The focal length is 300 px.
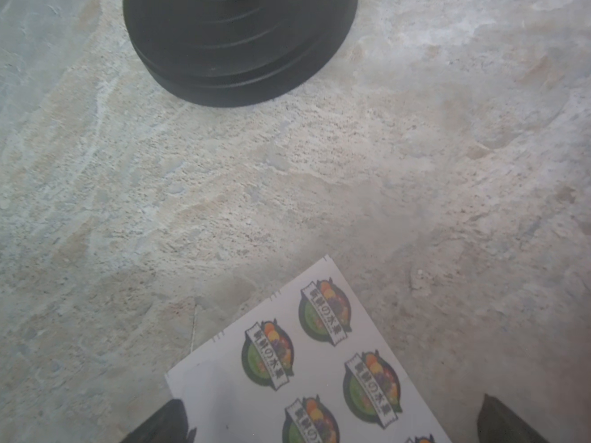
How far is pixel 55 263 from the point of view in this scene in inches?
5.67

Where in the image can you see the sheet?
(315, 388)

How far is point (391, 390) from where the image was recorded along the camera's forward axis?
94 millimetres

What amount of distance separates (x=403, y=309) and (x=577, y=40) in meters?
0.130

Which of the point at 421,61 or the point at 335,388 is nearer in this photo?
the point at 335,388

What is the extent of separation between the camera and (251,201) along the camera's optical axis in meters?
0.131

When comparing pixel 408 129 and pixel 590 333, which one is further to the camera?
pixel 408 129

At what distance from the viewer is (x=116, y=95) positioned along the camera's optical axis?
0.547ft

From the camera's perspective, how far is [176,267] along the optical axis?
0.129 m

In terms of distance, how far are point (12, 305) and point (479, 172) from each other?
20.1 centimetres

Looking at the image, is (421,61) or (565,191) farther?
(421,61)

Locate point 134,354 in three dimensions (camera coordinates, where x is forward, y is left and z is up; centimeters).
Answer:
(12.2, 6.1, -4.8)

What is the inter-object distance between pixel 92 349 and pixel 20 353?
1.29 inches

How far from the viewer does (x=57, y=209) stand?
153mm

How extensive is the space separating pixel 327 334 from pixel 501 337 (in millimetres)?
59

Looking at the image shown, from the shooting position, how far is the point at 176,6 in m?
0.159

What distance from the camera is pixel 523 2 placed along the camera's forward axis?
5.01 inches

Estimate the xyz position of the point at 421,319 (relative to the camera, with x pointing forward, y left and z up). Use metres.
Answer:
(0.099, -0.044, -0.032)
